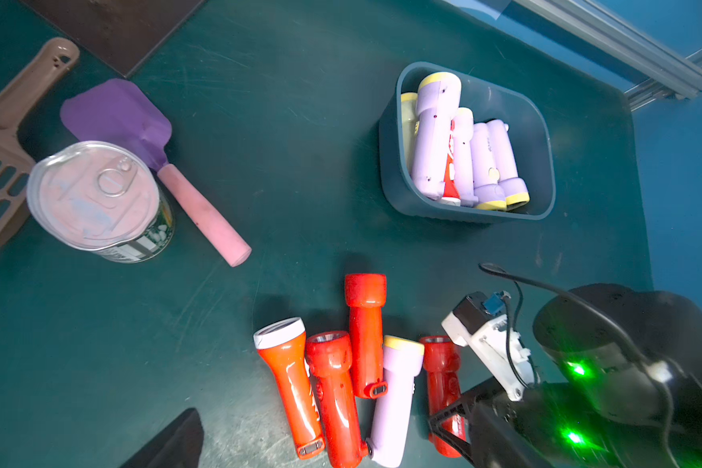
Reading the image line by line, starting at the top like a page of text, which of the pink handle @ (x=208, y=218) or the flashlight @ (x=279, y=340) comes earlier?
The pink handle
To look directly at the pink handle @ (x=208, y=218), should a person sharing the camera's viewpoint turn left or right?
Left
